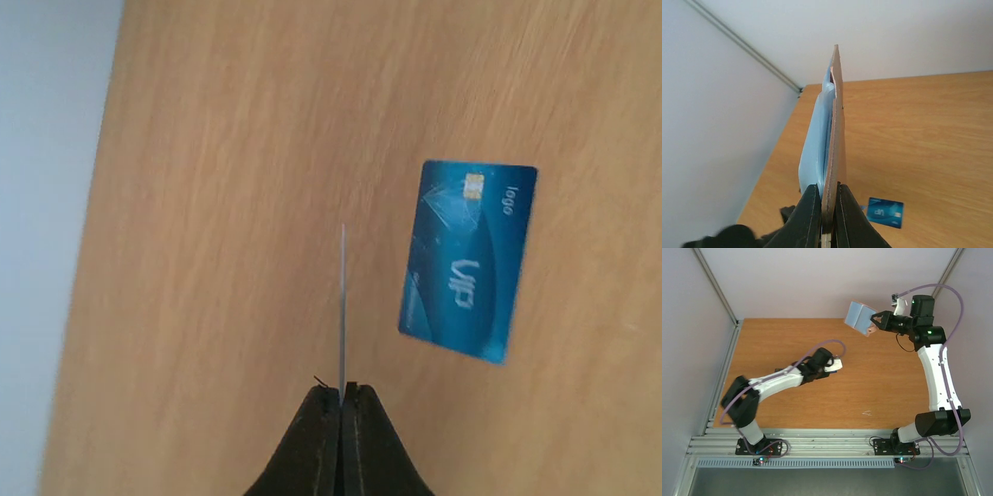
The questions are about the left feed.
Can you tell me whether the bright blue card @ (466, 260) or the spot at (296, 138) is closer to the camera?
The bright blue card @ (466, 260) is closer.

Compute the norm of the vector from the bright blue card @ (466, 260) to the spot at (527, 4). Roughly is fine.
Somewhere around 11 centimetres.

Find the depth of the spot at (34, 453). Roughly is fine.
Roughly 51 centimetres.

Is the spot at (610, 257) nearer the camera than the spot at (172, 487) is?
yes

